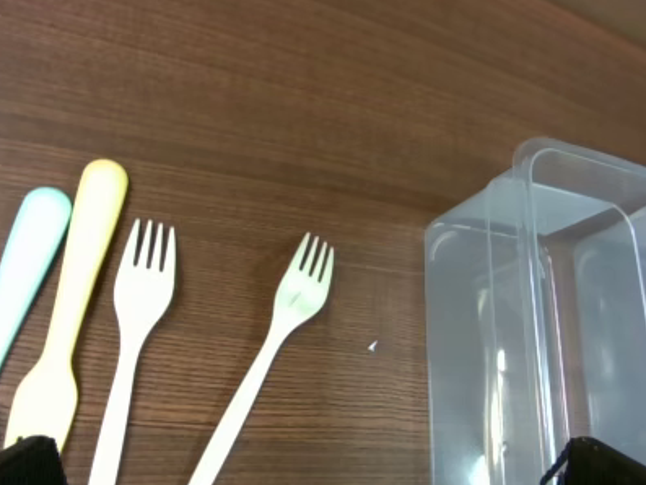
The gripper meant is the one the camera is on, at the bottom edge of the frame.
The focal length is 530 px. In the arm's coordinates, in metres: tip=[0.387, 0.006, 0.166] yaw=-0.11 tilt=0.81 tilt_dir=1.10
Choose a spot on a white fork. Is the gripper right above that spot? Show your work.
White fork: at (301, 297)
Going straight down, the gripper lands at: (184, 442)
Gap right in the picture ≈ 0.056 m
Gap up in the picture ≈ 0.076 m
Picture right, in the arm's axes = (cos(yaw), sin(yaw)) = (cos(-0.11), sin(-0.11)) = (0.994, -0.110)
Picture up, in the arm's axes = (-sin(yaw), cos(yaw)) = (0.110, 0.994)
Move = gap right × picture right + gap up × picture up = 0.056 × (0.994, -0.110) + 0.076 × (0.110, 0.994) = (0.064, 0.069) m
Goal = tip + move = (0.387, 0.006) + (0.064, 0.069) = (0.451, 0.075) m
Length of the move = √(0.064² + 0.069²) = 0.094 m
Lined up (within 0.02 m)? 0.094 ≥ 0.02, so no
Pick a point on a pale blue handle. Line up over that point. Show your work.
Pale blue handle: at (41, 223)
Going straight down, the gripper lands at: (184, 442)
Gap right in the picture ≈ -0.075 m
Gap up in the picture ≈ 0.098 m
Picture right, in the arm's axes = (cos(yaw), sin(yaw)) = (cos(-0.11), sin(-0.11)) = (0.994, -0.110)
Picture up, in the arm's axes = (-sin(yaw), cos(yaw)) = (0.110, 0.994)
Move = gap right × picture right + gap up × picture up = -0.075 × (0.994, -0.110) + 0.098 × (0.110, 0.994) = (-0.064, 0.106) m
Goal = tip + move = (0.387, 0.006) + (-0.064, 0.106) = (0.323, 0.112) m
Length of the move = √((-0.064)² + 0.106²) = 0.124 m
Lined up already (within 0.02 m)? 0.124 ≥ 0.02, so no
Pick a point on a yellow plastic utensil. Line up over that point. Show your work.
Yellow plastic utensil: at (48, 396)
Going straight down, the gripper lands at: (184, 442)
Gap right in the picture ≈ -0.062 m
Gap up in the picture ≈ 0.019 m
Picture right, in the arm's axes = (cos(yaw), sin(yaw)) = (cos(-0.11), sin(-0.11)) = (0.994, -0.110)
Picture up, in the arm's axes = (-sin(yaw), cos(yaw)) = (0.110, 0.994)
Move = gap right × picture right + gap up × picture up = -0.062 × (0.994, -0.110) + 0.019 × (0.110, 0.994) = (-0.060, 0.026) m
Goal = tip + move = (0.387, 0.006) + (-0.060, 0.026) = (0.327, 0.032) m
Length of the move = √((-0.060)² + 0.026²) = 0.065 m
Lined up already (within 0.02 m)? 0.065 ≥ 0.02, so no
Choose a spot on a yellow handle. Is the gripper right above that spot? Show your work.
Yellow handle: at (103, 184)
Going straight down, the gripper lands at: (184, 442)
Gap right in the picture ≈ -0.051 m
Gap up in the picture ≈ 0.123 m
Picture right, in the arm's axes = (cos(yaw), sin(yaw)) = (cos(-0.11), sin(-0.11)) = (0.994, -0.110)
Picture up, in the arm's axes = (-sin(yaw), cos(yaw)) = (0.110, 0.994)
Move = gap right × picture right + gap up × picture up = -0.051 × (0.994, -0.110) + 0.123 × (0.110, 0.994) = (-0.037, 0.128) m
Goal = tip + move = (0.387, 0.006) + (-0.037, 0.128) = (0.350, 0.134) m
Length of the move = √((-0.037)² + 0.128²) = 0.133 m
Lined up (within 0.02 m)? 0.133 ≥ 0.02, so no
